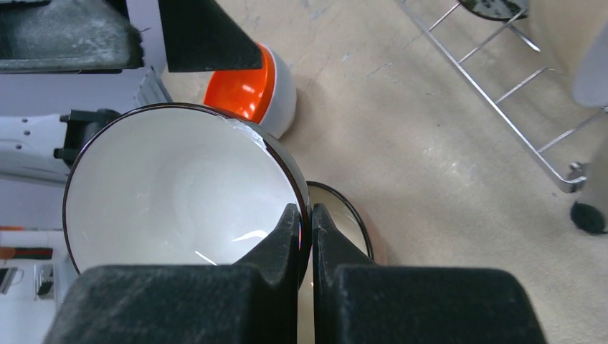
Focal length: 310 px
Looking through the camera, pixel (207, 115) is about 127 millimetres away.
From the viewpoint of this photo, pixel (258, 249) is 90 millimetres away.
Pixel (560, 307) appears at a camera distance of 183 millimetres.
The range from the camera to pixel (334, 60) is 336 millimetres.
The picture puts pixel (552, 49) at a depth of 127 millimetres.
